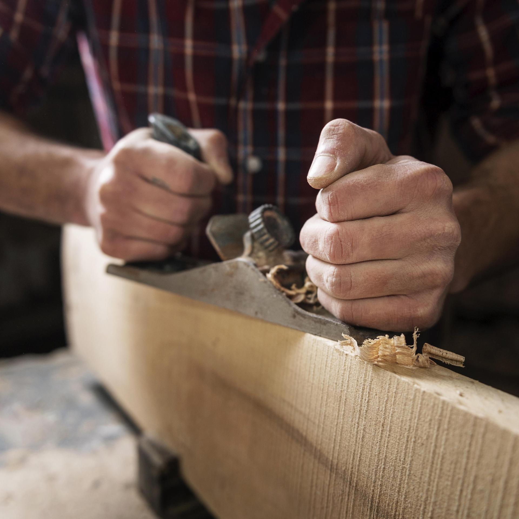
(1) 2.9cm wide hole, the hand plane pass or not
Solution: No
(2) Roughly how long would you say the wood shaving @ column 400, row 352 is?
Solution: It's 5.9cm long.
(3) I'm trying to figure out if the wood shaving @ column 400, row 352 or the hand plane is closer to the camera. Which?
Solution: The wood shaving, I think.
